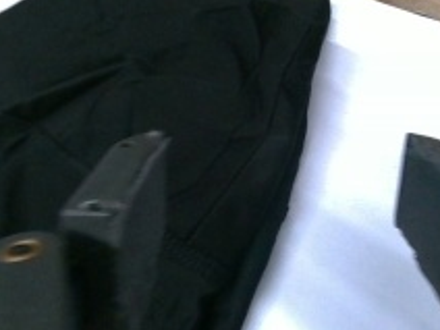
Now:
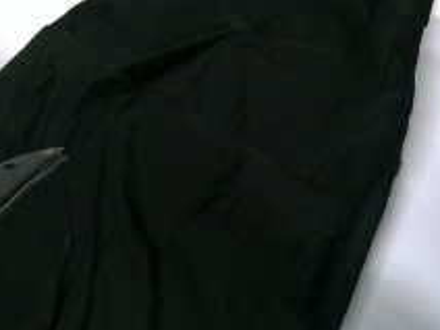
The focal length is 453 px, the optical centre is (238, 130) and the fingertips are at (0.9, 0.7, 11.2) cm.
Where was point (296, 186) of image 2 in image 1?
[172, 244]
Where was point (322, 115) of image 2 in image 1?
[208, 160]
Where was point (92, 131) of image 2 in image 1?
out of view
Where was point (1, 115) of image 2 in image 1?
out of view
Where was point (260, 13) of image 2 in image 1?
[158, 41]
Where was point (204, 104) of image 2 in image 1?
[90, 148]
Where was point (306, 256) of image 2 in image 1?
[182, 316]
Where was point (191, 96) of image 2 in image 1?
[78, 139]
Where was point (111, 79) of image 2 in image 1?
out of view
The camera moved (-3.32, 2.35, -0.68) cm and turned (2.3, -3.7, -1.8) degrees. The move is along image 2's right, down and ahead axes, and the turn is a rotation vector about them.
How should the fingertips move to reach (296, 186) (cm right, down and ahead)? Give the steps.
Same point in image 1: (172, 244)
Lens distortion: small
Corrected for the turn = (172, 244) rotated by (-2.3, 3.7, 1.8) degrees = (197, 261)
Parallax in x = 197 - 296 = -99 px
Pixels from centre = 197 - 238 = -41 px
Depth = (focal length * move right - pixels from centre * move ahead) / parallax = (453 * (-3.32) - (-41) * (-0.68)) / (-99) = (-1503.96 - 27.88) / (-99) = -1531.84 / (-99) = 15.5 cm
Right of the camera = (x - centre x) * depth / focal length = (296 - 238) * 15.5 / 453 = 2.0 cm
Down from the camera = (y - centre y) * depth / focal length = (186 - 130) * 15.5 / 453 = 1.9 cm
Offset = (right, down, depth) - fingertips = (2.0, 1.9, 15.5) - (0.9, 0.7, 11.2) = (1.1, 1.2, 4.3) cm
Would closing now pinch that exact spot? no
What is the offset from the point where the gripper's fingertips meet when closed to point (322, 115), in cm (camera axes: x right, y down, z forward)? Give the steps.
Same point in image 1: (208, 160)
Lens distortion: small
Corrected for the turn = (208, 160) rotated by (-2.3, 3.7, 1.8) degrees = (236, 178)
Parallax in x = 236 - 322 = -86 px
Pixels from centre = 236 - 238 = -2 px
Depth = (focal length * move right - pixels from centre * move ahead) / parallax = (453 * (-3.32) - (-2) * (-0.68)) / (-86) = (-1503.96 - 1.36) / (-86) = -1505.32 / (-86) = 17.5 cm
Right of the camera = (x - centre x) * depth / focal length = (322 - 238) * 17.5 / 453 = 3.2 cm
Down from the camera = (y - centre y) * depth / focal length = (115 - 130) * 17.5 / 453 = -0.6 cm
Offset = (right, down, depth) - fingertips = (3.2, -0.6, 17.5) - (0.9, 0.7, 11.2) = (2.3, -1.3, 6.3) cm
Would closing now pinch that exact spot? no
